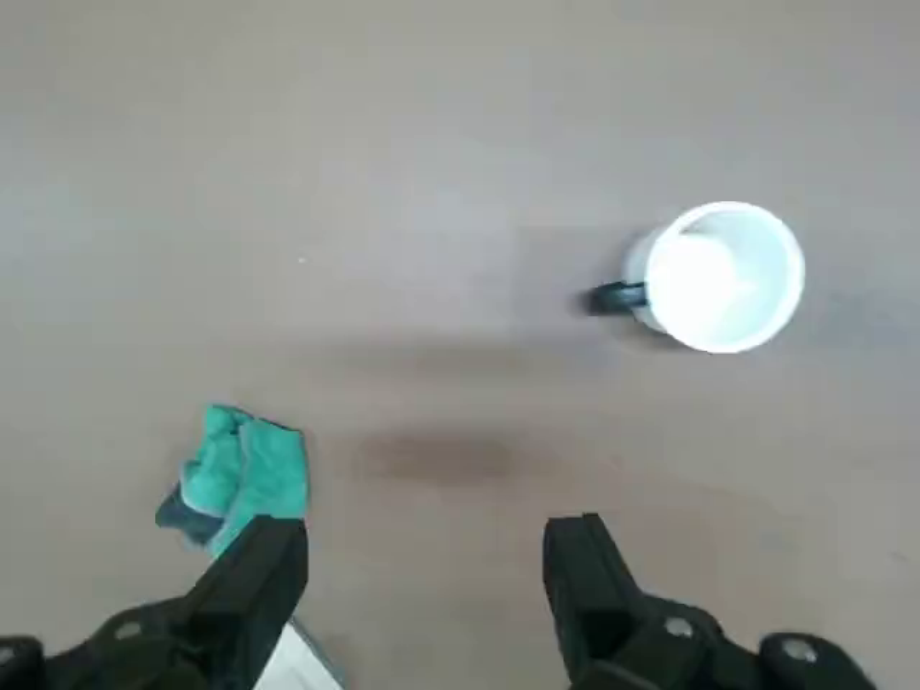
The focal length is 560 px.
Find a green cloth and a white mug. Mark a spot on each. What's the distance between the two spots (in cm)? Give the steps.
Green cloth: pixel (236, 475), depth ≈ 43.9 cm
White mug: pixel (722, 278), depth ≈ 40.8 cm
Difference across the image ≈ 40.1 cm
Depth difference = 43.9 − 40.8 = 3.1 cm
Total distance = √(difference across the image² + depth difference²) = √(40.1² + 3.1²) = 40.2 cm
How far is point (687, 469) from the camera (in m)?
0.463
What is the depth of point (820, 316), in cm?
44.5
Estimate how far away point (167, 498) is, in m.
0.473
